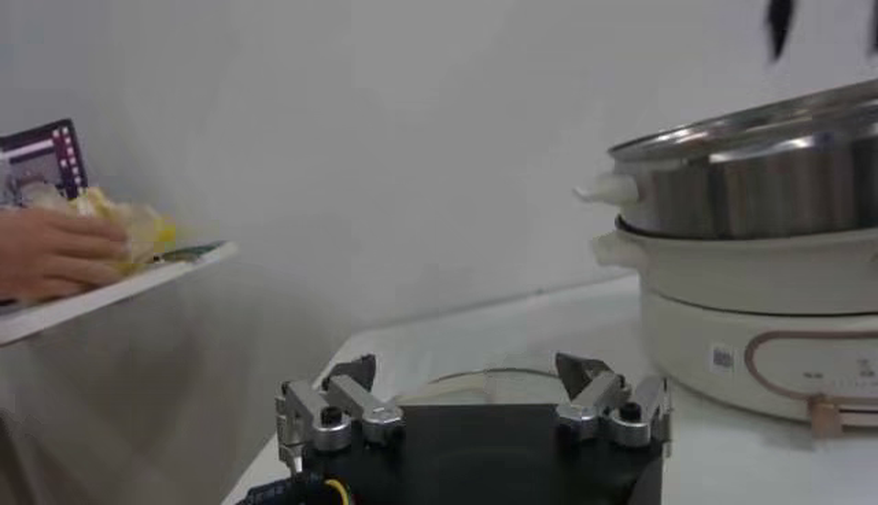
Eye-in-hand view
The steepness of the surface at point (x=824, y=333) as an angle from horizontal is 82 degrees.
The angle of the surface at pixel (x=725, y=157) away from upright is 7 degrees.
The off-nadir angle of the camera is 79 degrees.
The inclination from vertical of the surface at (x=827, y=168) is 1 degree.
